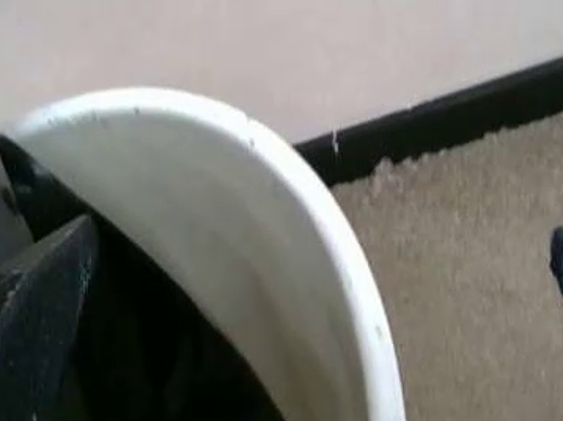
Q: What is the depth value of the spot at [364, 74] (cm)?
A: 47.8
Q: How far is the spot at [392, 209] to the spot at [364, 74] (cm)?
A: 10.7
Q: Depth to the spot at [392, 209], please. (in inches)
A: 20.3
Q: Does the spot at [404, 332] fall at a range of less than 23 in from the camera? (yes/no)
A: yes
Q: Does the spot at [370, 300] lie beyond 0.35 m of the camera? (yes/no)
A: no
